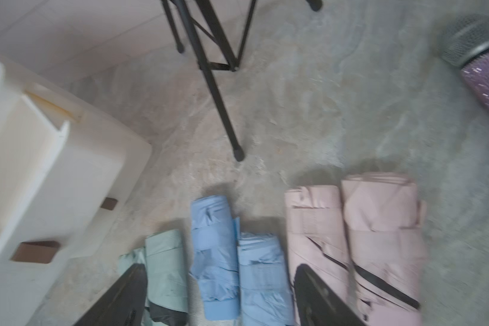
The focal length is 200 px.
What's the along-axis gap between the gripper tips and the pink fabric at x=384, y=213? I need it in metres. Format: JSON
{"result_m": 0.118}
Test item: indicate whether the pink fabric at x=384, y=213 is located left or right of the gripper. Format: JSON
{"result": "right"}
